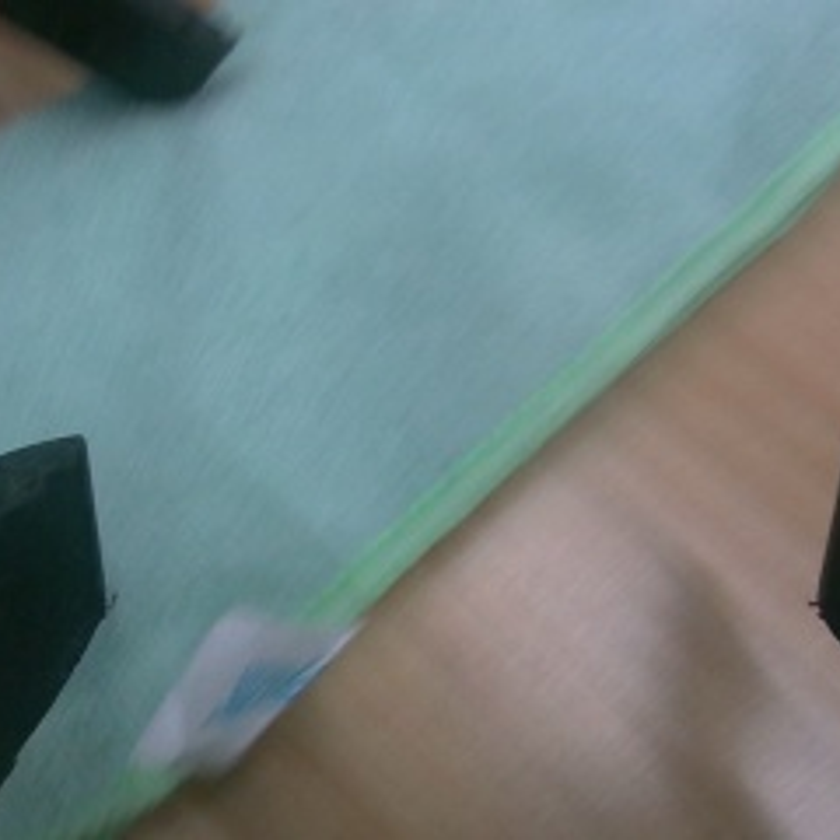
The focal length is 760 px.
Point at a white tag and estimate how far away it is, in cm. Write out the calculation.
Position in the image: (260, 656)
Endpoints: (155, 768), (289, 624)
Size in the image = sqrt((289 - 155)**2 + (768 - 624)**2) = 197 px
Real size ~ 2.7 cm
Depth = focal length * real size / size in the image = 760 * 2.7 / 197 = 10.4 cm
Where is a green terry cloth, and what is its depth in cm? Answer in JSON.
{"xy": [306, 285], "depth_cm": 14.2}
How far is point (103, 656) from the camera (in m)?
0.115
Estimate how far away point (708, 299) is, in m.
0.138
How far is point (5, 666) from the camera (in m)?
0.068
